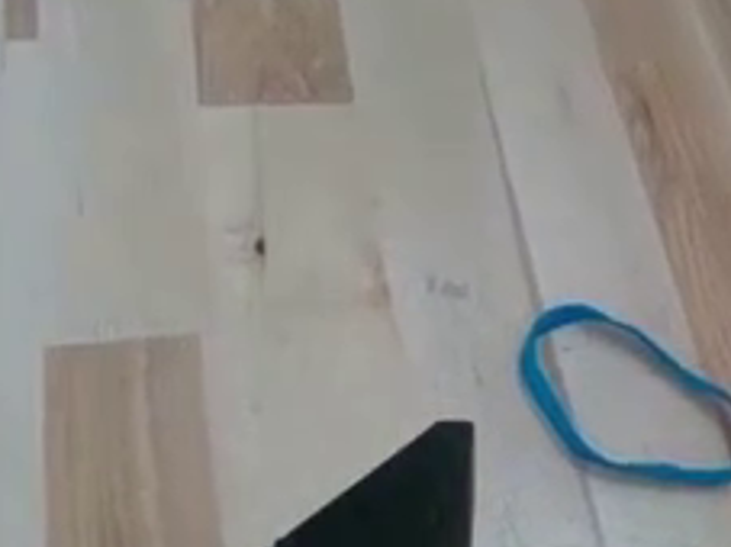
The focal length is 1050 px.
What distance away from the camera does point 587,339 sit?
0.972 ft

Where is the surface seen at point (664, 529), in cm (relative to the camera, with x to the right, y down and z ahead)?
(8.0, 6.8, 27.0)

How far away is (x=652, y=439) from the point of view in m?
0.283

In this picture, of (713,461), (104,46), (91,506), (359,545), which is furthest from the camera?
(104,46)

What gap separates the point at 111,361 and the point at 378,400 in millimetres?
68

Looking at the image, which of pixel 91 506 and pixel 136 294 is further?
pixel 136 294

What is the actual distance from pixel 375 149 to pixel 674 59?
116mm

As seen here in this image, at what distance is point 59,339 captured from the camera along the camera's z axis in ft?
0.914

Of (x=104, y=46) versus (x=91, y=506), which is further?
(x=104, y=46)

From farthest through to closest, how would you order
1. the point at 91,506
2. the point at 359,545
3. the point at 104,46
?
the point at 104,46
the point at 91,506
the point at 359,545

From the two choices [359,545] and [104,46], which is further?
[104,46]

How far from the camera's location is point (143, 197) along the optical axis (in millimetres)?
302

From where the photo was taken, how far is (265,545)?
258mm

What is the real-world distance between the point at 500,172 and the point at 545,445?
8.9 cm

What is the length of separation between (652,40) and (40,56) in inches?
7.78

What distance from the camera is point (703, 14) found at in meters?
0.369

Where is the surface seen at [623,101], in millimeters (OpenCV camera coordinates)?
(87, -58, 343)

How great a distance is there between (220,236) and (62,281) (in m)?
0.042

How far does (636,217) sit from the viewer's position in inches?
12.62

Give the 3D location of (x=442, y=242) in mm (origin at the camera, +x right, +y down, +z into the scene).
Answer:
(23, -9, 307)

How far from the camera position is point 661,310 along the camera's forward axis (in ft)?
0.999

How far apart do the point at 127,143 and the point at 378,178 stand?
71 millimetres

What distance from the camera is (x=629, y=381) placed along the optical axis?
29.1 centimetres
